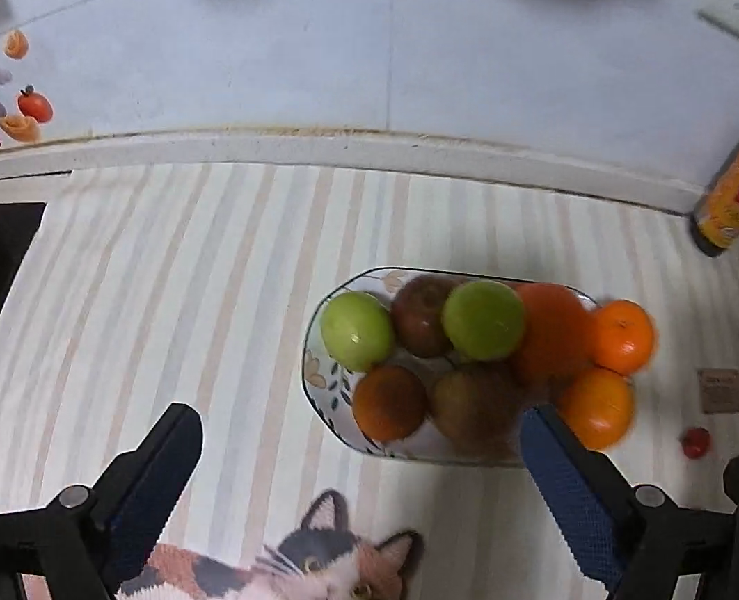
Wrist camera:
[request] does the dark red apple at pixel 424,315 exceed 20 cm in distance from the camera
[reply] yep
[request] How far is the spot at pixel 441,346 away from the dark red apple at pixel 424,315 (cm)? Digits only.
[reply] 2.7
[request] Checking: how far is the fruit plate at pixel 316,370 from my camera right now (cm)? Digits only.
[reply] 32.2
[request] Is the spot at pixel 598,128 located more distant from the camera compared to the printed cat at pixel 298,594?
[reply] yep
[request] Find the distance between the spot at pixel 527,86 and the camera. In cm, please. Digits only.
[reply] 33.9
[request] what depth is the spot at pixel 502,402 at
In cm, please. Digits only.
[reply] 27.4
